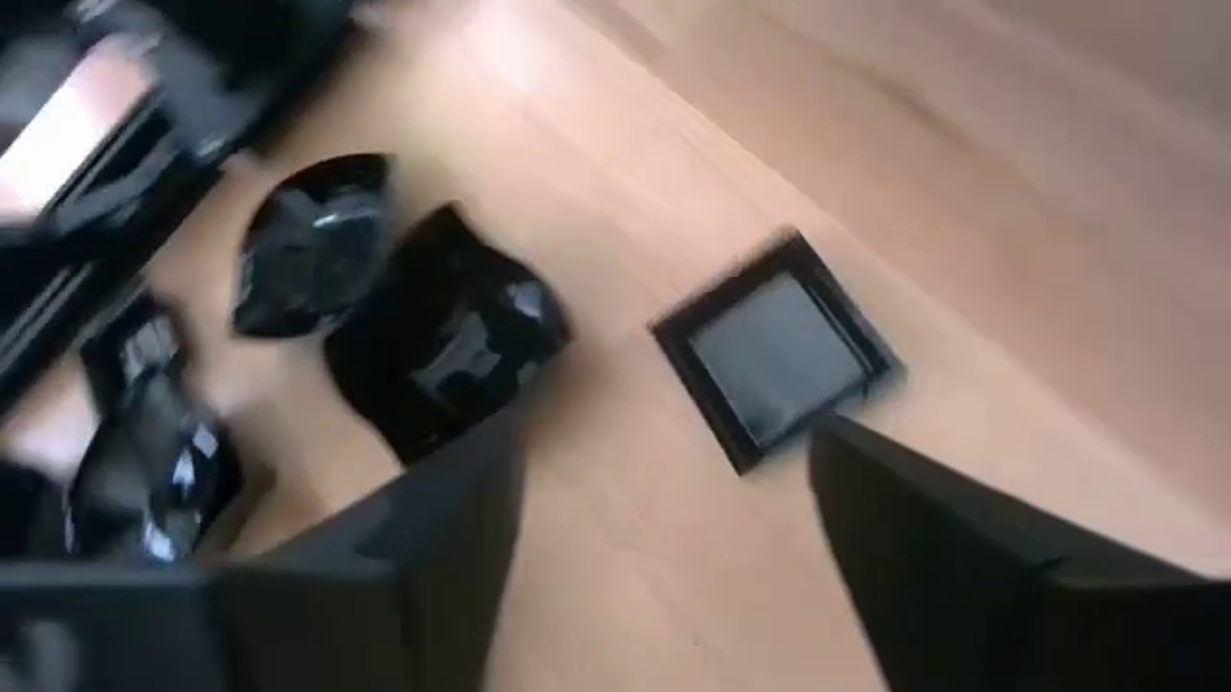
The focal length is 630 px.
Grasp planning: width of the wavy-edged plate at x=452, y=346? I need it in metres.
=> around 0.087 metres
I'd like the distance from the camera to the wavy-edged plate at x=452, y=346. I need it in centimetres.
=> around 25.5 centimetres
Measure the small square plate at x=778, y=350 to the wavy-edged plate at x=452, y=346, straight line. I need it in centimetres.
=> around 12.8 centimetres
